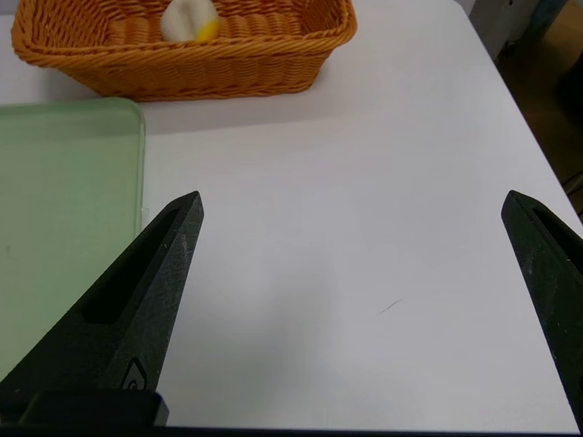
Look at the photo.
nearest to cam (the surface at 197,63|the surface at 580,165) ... the surface at 197,63
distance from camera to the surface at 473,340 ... 30 cm
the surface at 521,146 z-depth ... 40 cm
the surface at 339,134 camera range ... 40 cm
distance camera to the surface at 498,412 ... 28 cm
